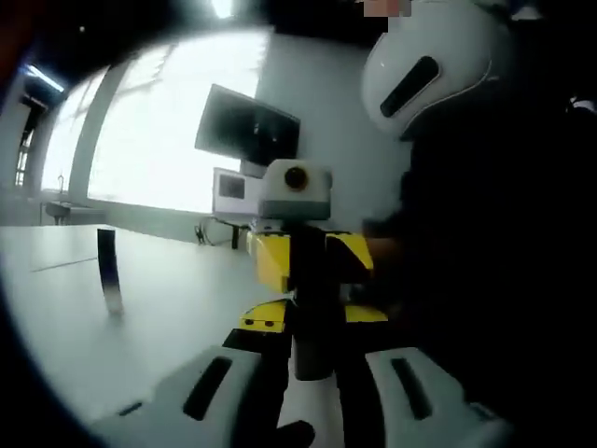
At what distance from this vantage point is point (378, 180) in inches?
49.22

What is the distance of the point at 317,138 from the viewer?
124.1 cm

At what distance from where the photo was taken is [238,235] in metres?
1.093

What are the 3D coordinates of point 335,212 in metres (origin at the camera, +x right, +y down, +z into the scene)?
(0.195, -0.019, 1.220)

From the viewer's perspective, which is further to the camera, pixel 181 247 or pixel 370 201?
pixel 370 201

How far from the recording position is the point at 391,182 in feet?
4.113

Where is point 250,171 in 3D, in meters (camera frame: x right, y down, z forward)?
(-0.338, -0.279, 1.201)

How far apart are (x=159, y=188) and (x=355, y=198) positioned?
1400 mm

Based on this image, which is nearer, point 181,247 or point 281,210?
point 281,210

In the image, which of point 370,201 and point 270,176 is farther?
point 370,201

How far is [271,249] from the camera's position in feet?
0.344

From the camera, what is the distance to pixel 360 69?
1297 millimetres

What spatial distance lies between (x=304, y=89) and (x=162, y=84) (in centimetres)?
137.6

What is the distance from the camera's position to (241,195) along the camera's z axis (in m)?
1.024

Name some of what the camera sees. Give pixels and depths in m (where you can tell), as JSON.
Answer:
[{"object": "table", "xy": [169, 307], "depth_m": 0.235}, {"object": "bottle", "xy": [312, 307], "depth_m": 0.098}, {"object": "monitor", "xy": [247, 125], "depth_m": 0.910}, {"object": "dark slim upright post", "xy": [108, 271]}]

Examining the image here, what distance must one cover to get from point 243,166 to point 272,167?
109.4 centimetres

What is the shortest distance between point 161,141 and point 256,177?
0.915m

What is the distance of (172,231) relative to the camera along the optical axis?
1159 mm
